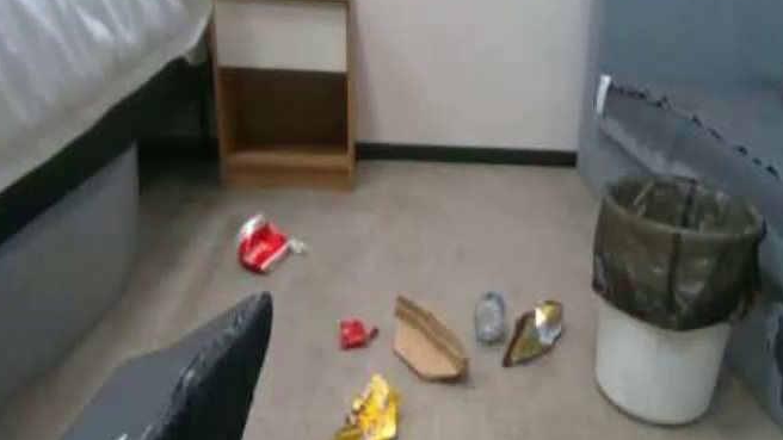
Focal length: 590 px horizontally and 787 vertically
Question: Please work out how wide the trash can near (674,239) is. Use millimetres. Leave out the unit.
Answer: 225

